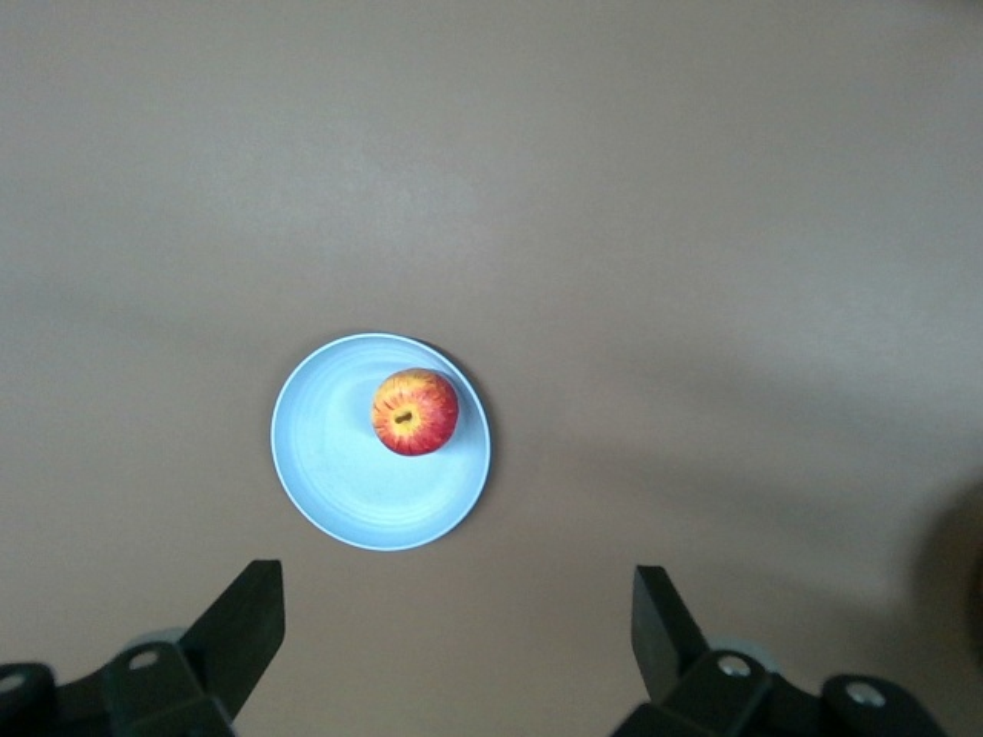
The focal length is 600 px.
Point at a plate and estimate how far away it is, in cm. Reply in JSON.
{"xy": [346, 478], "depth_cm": 56.0}
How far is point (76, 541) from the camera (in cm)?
60.4
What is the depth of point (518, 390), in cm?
53.7
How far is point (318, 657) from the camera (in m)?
0.596
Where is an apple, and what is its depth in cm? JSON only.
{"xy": [417, 412], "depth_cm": 48.6}
